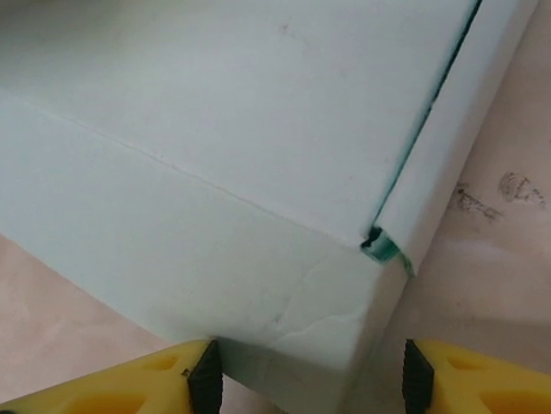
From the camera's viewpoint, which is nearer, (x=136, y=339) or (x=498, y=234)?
(x=498, y=234)

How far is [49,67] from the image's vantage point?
0.358ft

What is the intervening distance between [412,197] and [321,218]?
0.054 feet

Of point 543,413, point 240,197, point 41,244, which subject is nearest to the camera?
point 543,413

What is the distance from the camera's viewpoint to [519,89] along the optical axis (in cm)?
10.6

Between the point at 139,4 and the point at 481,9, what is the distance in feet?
0.228

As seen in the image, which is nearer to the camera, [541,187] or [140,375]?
[140,375]

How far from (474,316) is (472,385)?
0.031 m

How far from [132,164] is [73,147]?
18 mm

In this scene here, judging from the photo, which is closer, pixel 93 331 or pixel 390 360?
pixel 390 360

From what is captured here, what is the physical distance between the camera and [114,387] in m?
0.074

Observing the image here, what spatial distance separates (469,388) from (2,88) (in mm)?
119

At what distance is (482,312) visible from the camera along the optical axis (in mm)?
97

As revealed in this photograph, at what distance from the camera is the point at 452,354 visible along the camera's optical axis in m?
0.080

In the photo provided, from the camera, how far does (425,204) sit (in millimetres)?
78

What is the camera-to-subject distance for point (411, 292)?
104 millimetres

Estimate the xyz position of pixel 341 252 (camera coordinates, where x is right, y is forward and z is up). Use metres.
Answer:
(0.012, 0.081, -0.008)

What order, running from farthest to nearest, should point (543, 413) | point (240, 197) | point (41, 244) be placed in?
1. point (41, 244)
2. point (240, 197)
3. point (543, 413)

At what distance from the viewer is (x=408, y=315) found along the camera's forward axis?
103mm

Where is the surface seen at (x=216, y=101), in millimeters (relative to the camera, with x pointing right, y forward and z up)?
(-12, 92, 21)

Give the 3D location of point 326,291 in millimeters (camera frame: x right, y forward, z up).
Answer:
(9, 84, -15)

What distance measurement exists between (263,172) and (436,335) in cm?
5.2

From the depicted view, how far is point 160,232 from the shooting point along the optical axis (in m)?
0.100
